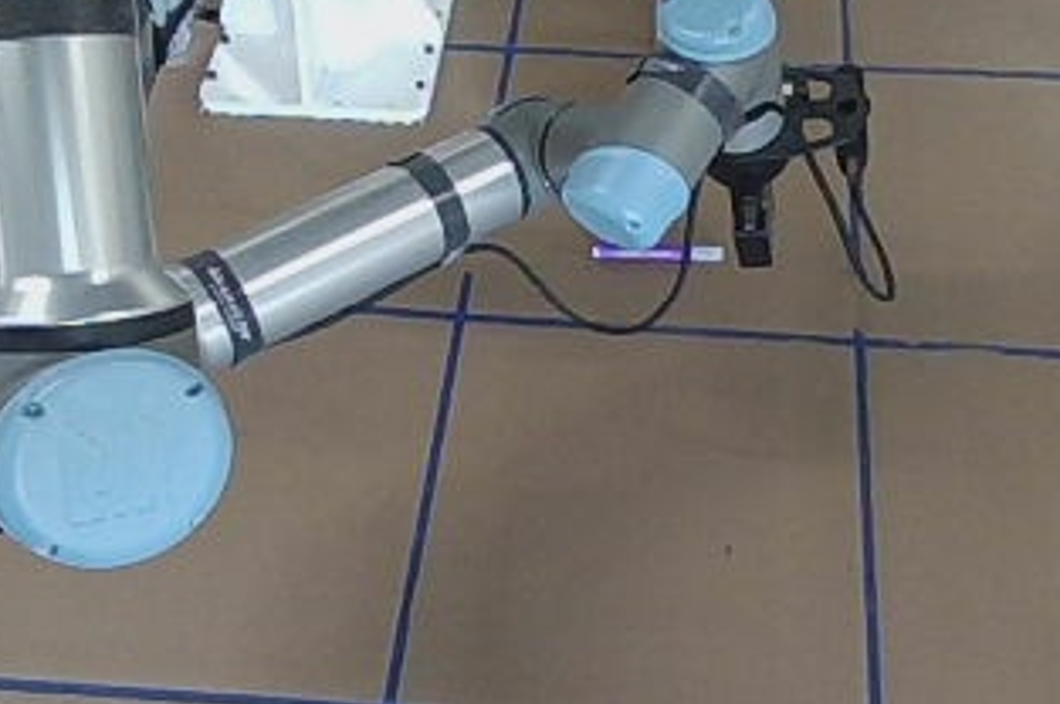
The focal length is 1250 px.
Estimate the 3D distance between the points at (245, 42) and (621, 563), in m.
0.795
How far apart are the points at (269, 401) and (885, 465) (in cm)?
58.5
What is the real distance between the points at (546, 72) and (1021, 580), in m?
0.778
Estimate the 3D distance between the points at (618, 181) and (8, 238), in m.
0.361
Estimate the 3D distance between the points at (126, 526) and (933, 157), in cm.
101.0
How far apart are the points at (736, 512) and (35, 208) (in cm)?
68.6
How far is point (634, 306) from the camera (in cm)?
126.2
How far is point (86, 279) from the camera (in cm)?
61.3
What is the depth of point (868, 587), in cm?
108.8
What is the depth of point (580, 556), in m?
1.101
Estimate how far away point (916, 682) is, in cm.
103.6
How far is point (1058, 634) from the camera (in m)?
1.062
